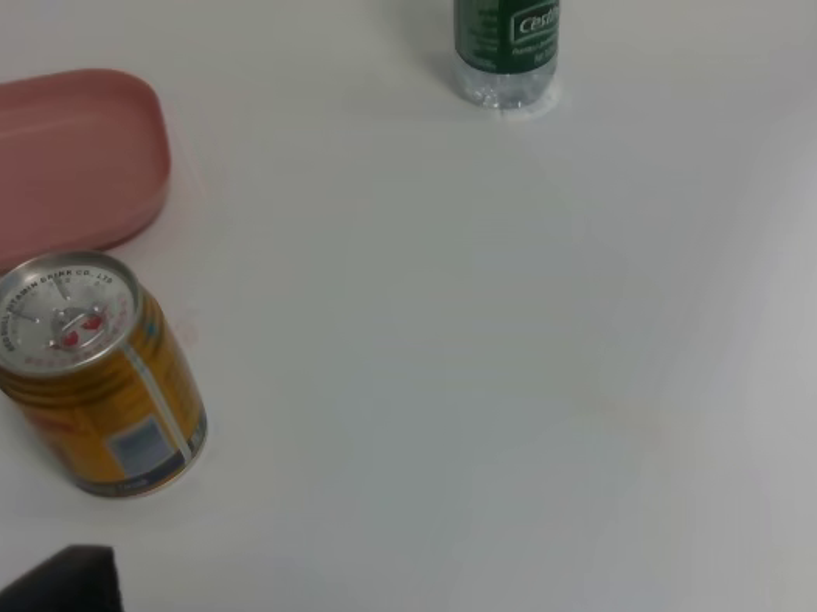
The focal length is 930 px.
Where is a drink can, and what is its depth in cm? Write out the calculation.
Location: (90, 381)
Opposite edges: (17, 267), (180, 474)
Apparent size = √((180 - 17)² + (474 - 267)²) = 263 px
True size ≈ 10.3 cm
Distance from the camera = focal length · true size / apparent size = 930 · 10.3 / 263 = 36.4 cm
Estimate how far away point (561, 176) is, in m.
0.52
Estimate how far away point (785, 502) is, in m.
0.39
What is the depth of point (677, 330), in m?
0.45
